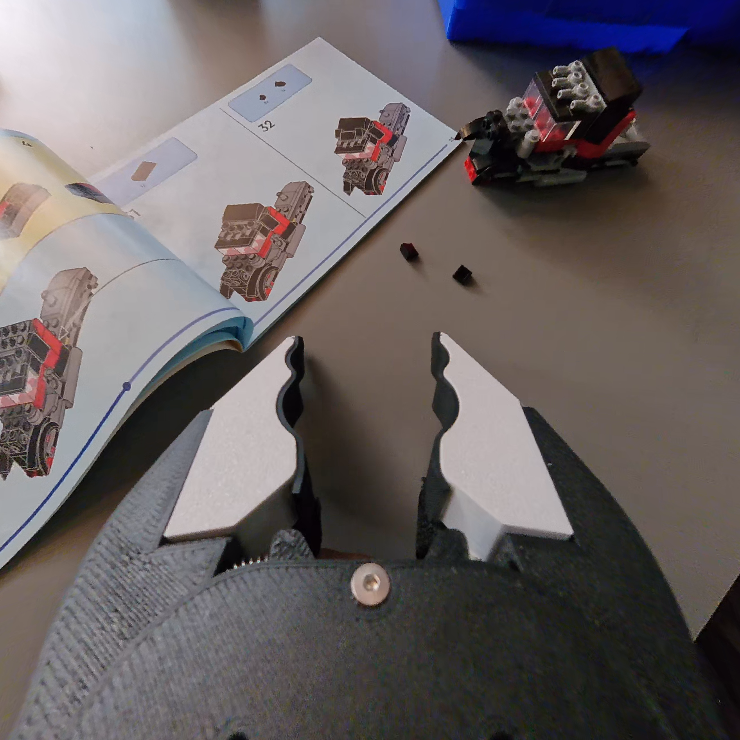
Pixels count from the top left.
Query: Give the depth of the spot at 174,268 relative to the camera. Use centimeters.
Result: Estimated at 12.7 centimeters.
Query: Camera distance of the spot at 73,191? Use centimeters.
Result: I'd say 12.8 centimeters.
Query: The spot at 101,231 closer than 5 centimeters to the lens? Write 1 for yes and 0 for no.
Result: 0
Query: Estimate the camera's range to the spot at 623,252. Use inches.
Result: Estimated at 7.7 inches.
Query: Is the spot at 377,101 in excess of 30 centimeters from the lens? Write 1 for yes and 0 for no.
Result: 0
